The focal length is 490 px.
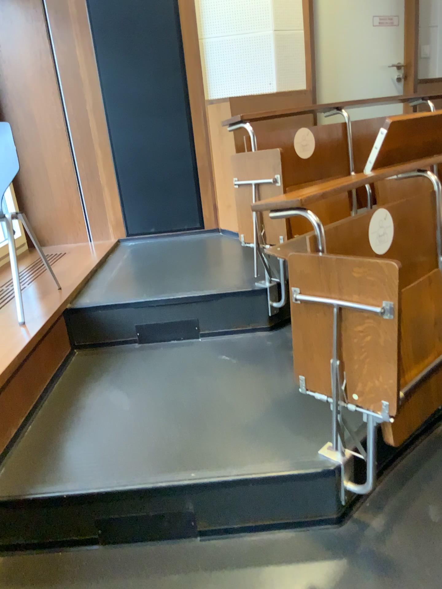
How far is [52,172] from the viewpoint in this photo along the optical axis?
11.1 ft

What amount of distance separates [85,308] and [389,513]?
156cm

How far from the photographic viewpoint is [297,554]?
140 centimetres

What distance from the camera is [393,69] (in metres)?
3.72

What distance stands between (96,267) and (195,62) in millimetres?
1479

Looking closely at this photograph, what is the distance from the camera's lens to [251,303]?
2342 mm

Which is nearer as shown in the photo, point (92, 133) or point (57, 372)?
point (57, 372)

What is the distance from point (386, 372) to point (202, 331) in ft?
4.08

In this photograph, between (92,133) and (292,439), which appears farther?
(92,133)

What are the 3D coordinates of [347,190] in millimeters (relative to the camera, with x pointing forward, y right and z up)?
(2141, 560, 426)

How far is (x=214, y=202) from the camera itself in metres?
3.39

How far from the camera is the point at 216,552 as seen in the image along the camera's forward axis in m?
1.44

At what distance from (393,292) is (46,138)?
9.39ft

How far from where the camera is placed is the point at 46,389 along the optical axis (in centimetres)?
201

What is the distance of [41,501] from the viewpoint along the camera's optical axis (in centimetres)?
148

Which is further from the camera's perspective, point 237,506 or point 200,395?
point 200,395

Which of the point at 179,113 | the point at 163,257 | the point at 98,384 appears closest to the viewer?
the point at 98,384

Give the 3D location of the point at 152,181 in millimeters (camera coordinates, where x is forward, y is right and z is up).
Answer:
(3406, -475, 742)

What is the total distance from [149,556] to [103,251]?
224 cm

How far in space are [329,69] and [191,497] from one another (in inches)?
122

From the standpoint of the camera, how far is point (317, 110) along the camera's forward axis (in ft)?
11.1

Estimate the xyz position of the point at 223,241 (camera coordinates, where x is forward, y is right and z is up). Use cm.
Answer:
(320, 2, 30)

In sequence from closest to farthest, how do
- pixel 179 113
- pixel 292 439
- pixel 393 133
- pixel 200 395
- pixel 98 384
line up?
pixel 292 439, pixel 393 133, pixel 200 395, pixel 98 384, pixel 179 113
